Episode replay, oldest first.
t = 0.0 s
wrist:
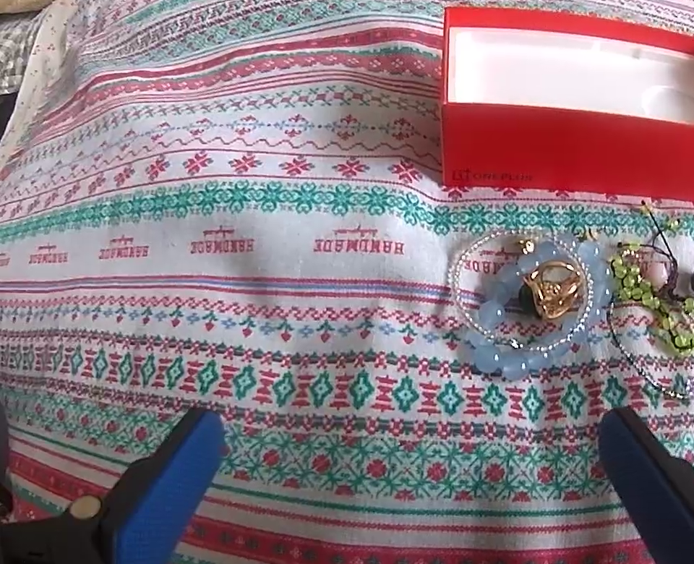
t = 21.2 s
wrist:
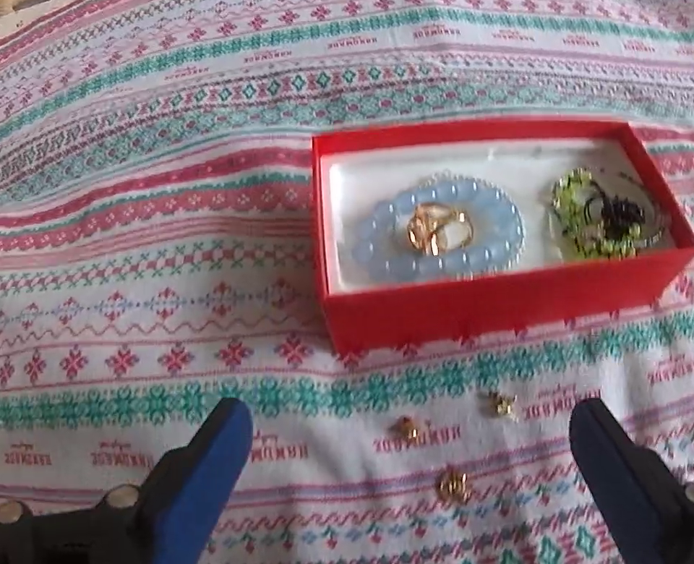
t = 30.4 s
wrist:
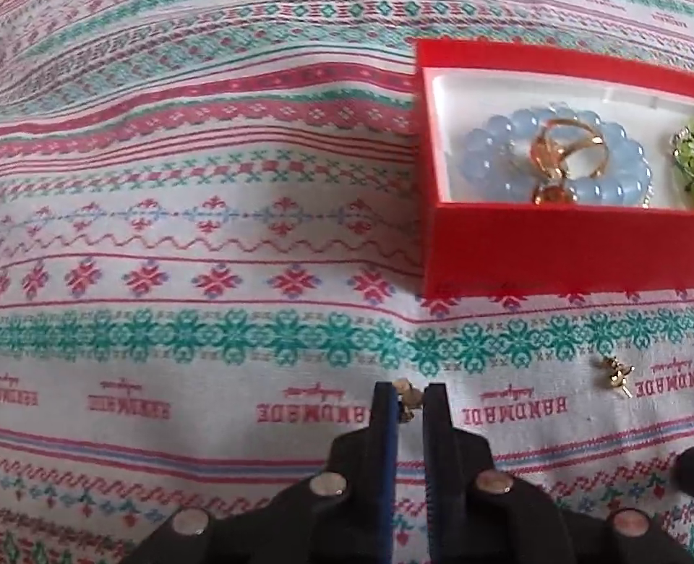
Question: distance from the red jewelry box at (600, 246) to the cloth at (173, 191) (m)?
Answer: 0.17

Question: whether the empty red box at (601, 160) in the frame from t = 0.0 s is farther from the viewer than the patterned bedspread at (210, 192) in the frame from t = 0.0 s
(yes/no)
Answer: No.

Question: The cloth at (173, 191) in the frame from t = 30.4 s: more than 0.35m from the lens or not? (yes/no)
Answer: No.

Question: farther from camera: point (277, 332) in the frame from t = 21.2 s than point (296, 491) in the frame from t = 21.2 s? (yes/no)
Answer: Yes.

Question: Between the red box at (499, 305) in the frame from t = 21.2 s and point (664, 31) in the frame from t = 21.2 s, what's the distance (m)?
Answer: 0.42

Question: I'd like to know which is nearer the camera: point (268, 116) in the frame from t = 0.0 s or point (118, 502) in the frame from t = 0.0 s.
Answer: point (118, 502) in the frame from t = 0.0 s

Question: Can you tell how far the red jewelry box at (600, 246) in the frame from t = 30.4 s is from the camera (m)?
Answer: 0.14

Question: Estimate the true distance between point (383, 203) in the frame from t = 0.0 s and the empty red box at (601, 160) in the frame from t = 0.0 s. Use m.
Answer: 0.11

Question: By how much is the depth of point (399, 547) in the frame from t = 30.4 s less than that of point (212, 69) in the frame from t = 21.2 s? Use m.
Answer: 0.21

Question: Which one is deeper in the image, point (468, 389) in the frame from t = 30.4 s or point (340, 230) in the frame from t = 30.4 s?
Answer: point (340, 230) in the frame from t = 30.4 s

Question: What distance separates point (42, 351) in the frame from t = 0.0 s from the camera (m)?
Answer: 0.23

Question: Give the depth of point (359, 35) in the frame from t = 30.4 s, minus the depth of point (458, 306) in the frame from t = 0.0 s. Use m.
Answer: 0.04

